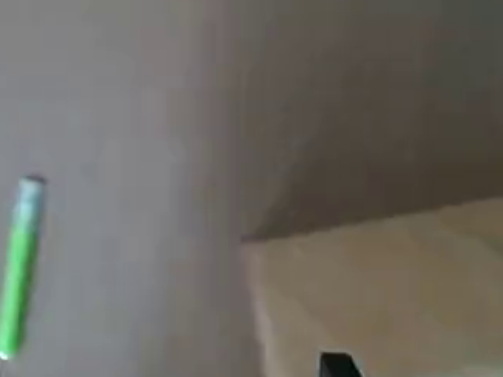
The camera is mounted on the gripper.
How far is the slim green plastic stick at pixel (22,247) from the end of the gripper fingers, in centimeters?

27.7 centimeters

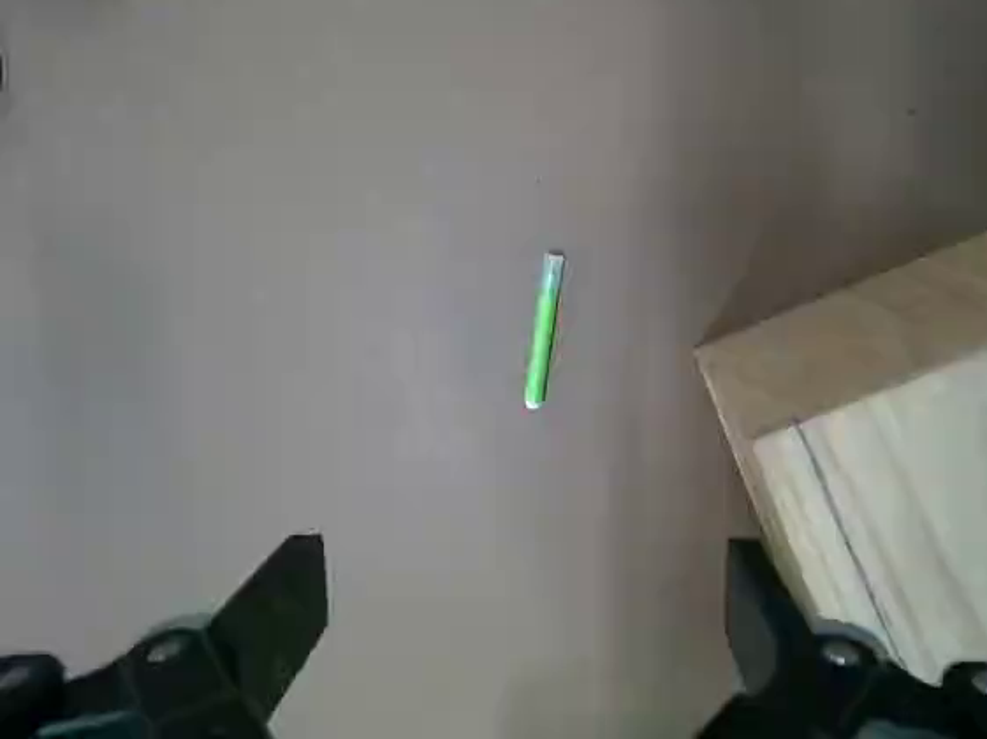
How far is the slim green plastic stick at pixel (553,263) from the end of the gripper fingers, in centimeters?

42.2 centimeters

